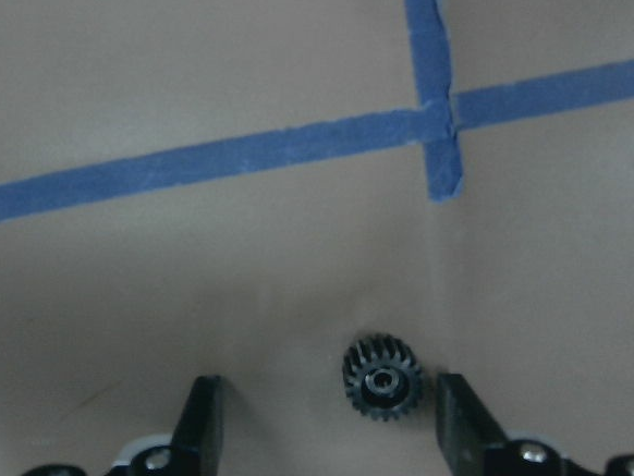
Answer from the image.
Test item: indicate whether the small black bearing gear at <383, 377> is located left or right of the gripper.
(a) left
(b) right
b
